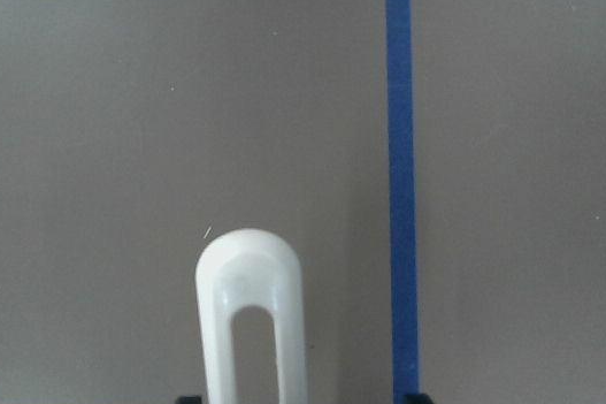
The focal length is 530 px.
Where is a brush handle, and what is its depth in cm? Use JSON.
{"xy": [251, 357], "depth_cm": 20.3}
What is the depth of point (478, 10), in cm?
21.4
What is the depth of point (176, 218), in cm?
20.9
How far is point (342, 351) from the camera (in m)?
0.203
